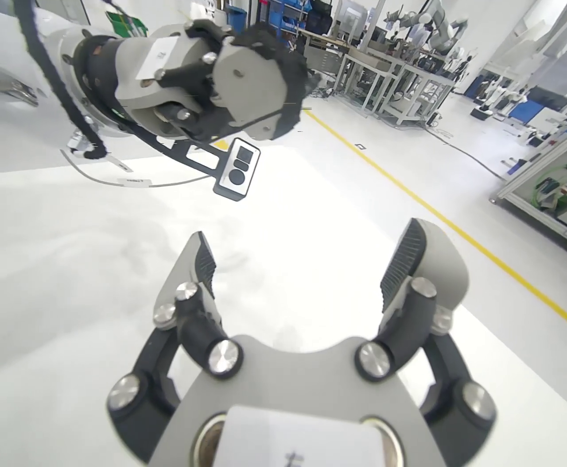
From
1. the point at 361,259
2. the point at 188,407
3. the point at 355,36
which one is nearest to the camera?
the point at 188,407

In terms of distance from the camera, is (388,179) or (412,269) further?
(388,179)

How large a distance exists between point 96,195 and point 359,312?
44.6cm

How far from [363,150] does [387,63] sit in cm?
196.0

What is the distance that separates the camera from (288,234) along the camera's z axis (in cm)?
36.7

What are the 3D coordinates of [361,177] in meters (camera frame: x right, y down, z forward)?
(0.616, -0.421, 2.003)

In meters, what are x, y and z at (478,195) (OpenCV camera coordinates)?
(2.195, -0.288, 2.437)

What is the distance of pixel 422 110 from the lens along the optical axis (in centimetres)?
362.8

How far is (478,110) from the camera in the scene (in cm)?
498.7

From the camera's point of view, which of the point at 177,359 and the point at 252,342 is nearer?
the point at 252,342

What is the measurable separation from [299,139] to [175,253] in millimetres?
2136

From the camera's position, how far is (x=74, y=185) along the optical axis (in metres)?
0.31

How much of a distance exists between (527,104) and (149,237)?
7.60 m

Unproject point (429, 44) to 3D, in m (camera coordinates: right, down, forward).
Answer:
(1.901, -2.578, 2.910)

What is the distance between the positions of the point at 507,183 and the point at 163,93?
344.4 centimetres

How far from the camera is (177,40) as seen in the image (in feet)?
0.43

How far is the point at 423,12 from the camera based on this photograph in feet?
8.47

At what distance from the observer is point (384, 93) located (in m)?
3.43

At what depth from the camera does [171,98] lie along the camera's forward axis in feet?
0.40

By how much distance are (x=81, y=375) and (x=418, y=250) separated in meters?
0.30

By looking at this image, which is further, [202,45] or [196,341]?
[202,45]

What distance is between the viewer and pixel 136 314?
22.3 centimetres

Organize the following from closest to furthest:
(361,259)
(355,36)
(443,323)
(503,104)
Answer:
(443,323) < (361,259) < (355,36) < (503,104)
